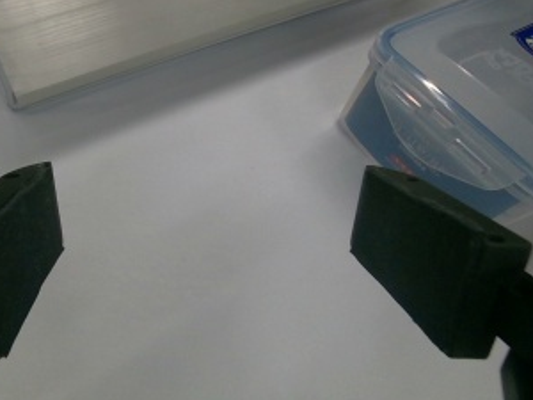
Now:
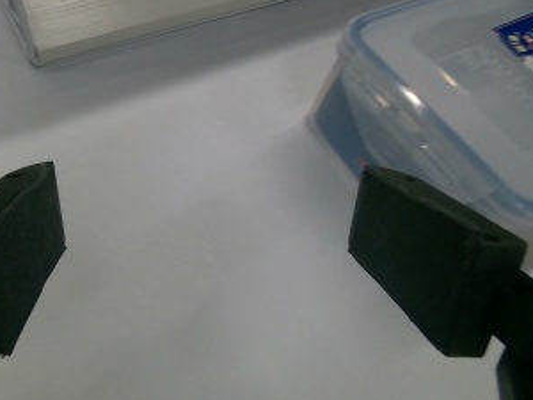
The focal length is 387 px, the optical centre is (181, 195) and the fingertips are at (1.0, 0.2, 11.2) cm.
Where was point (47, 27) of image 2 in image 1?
[24, 72]
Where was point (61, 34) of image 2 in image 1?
[40, 77]
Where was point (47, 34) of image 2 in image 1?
[24, 79]
